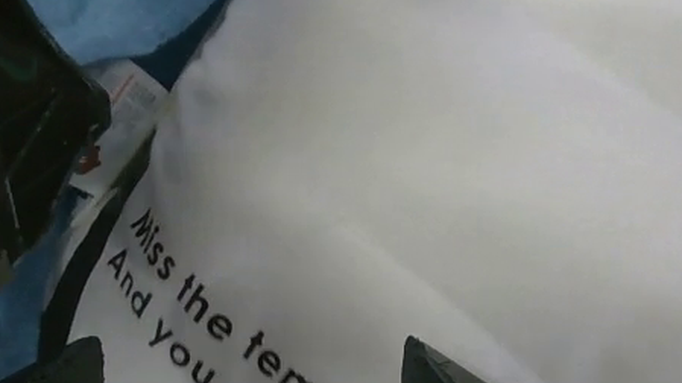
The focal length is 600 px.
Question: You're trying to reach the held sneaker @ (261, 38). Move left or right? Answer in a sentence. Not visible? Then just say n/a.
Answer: n/a

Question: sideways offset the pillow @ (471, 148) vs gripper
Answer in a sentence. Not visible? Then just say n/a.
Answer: It's 5.9cm to the right.

